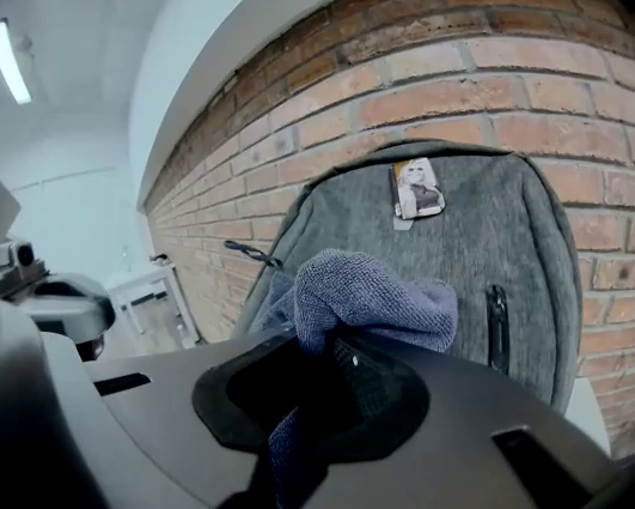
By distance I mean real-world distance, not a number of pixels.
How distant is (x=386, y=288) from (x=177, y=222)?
1.21m

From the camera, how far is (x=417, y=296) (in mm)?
80

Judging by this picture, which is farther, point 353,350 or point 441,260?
point 441,260

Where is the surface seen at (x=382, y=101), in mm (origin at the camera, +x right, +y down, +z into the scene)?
(94, -216, 200)

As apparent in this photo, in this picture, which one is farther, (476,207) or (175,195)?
(175,195)

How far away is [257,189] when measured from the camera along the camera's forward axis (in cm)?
39.9

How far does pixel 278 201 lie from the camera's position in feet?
1.22

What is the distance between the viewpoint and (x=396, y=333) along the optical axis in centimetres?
8.5

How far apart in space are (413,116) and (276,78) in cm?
29.1

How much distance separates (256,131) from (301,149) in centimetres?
14.9

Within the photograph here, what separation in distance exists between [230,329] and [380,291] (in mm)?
949

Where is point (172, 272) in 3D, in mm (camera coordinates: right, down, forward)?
(-1186, 168, 1258)

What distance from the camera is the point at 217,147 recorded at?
0.46 m

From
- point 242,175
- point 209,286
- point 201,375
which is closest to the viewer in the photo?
point 201,375

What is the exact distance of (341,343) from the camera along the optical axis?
87 millimetres

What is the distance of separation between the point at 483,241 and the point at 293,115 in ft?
1.16

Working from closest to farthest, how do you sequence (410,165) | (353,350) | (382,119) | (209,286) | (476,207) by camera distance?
(353,350)
(476,207)
(410,165)
(382,119)
(209,286)

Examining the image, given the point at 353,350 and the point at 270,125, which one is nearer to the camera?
the point at 353,350

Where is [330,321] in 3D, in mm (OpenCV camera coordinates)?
(7, 35, 92)

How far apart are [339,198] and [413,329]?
159mm

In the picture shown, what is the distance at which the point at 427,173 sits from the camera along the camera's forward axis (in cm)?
14.6

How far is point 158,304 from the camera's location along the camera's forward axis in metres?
2.15

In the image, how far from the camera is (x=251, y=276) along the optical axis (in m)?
0.52
